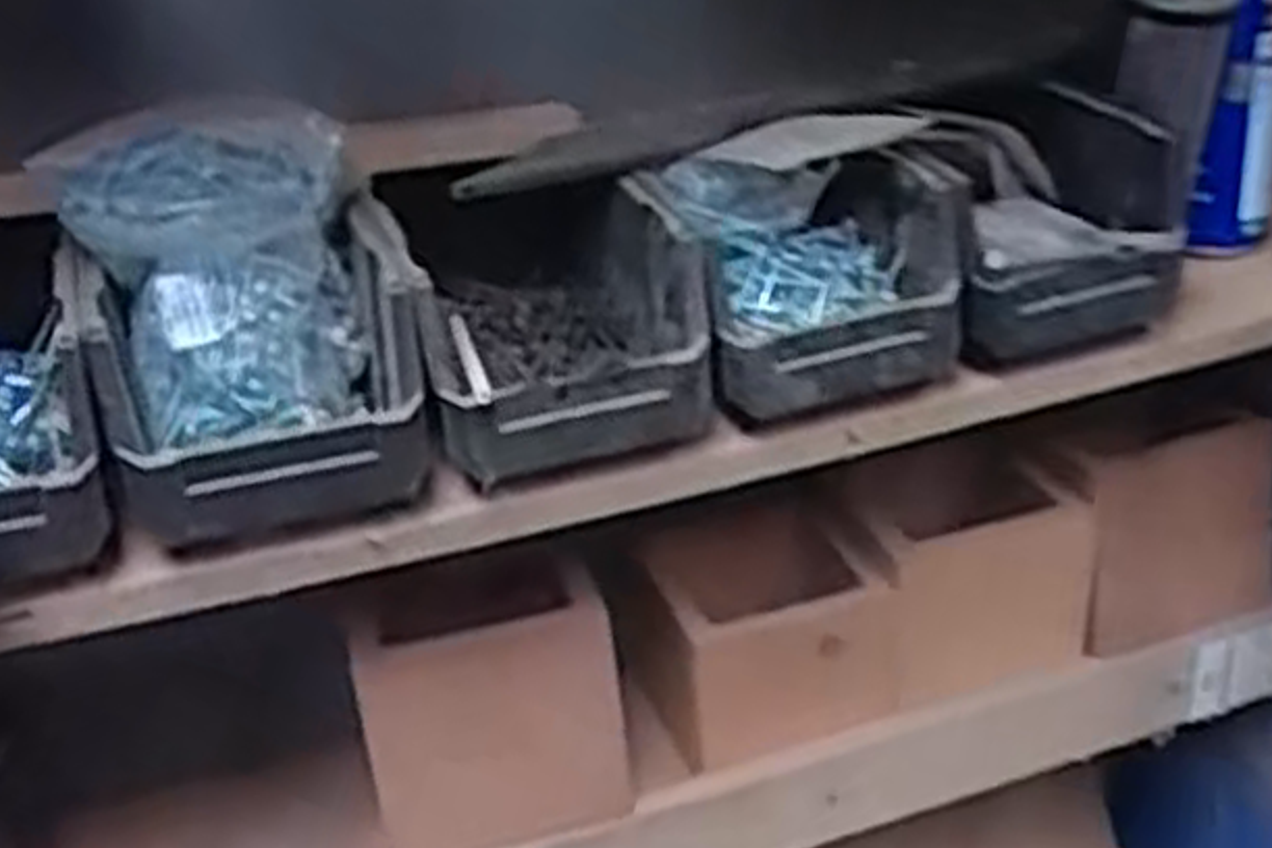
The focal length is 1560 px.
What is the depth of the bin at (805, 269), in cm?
78.2
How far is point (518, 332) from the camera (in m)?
0.738
